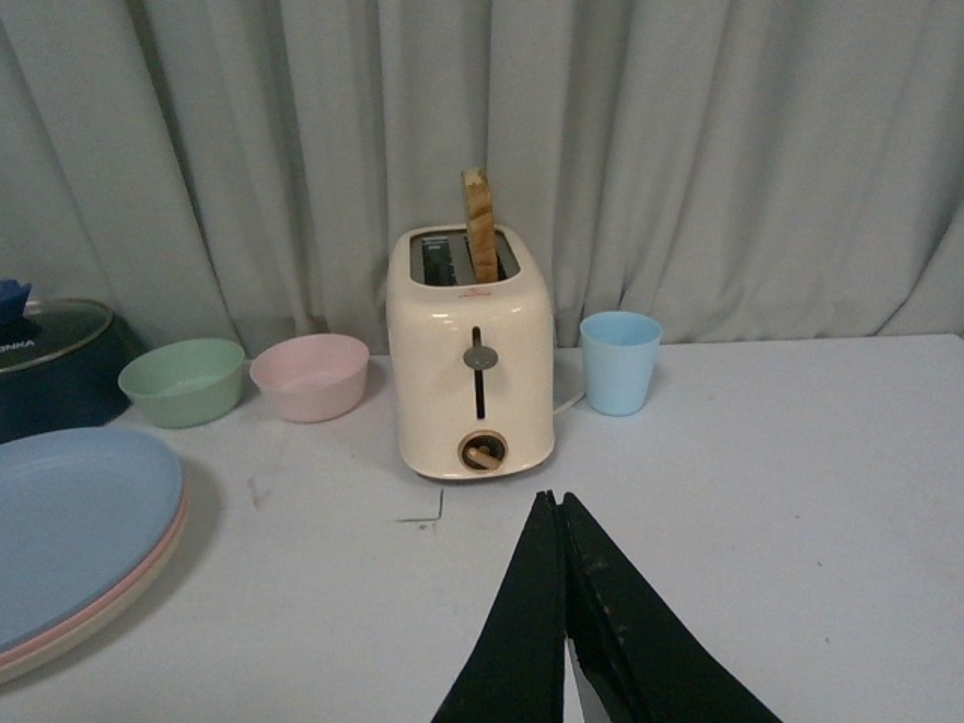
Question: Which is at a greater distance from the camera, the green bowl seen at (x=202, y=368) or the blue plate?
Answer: The green bowl.

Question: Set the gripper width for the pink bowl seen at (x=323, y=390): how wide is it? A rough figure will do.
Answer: Approximately 114 millimetres.

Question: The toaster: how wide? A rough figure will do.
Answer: Approximately 124 millimetres.

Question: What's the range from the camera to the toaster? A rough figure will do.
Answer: Approximately 433 millimetres.

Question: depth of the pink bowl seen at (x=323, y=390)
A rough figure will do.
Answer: Approximately 567 millimetres.

